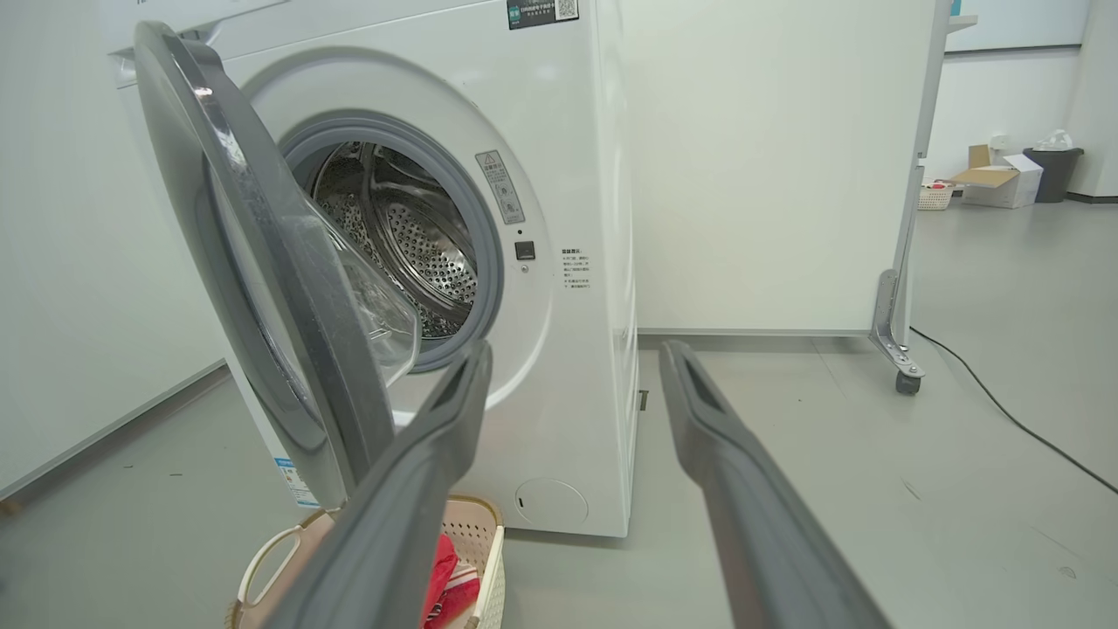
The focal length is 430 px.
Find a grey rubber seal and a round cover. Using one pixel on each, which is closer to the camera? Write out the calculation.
Grey rubber seal: pixel (490, 261), depth ≈ 46.1 cm
Round cover: pixel (551, 502), depth ≈ 57.0 cm
Compare the depths: 46.1 < 57.0
Closer: grey rubber seal
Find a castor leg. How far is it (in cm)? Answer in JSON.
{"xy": [899, 355], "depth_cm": 84.1}
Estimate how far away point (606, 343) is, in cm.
46.0
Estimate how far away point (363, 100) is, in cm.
40.8
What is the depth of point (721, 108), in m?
0.79
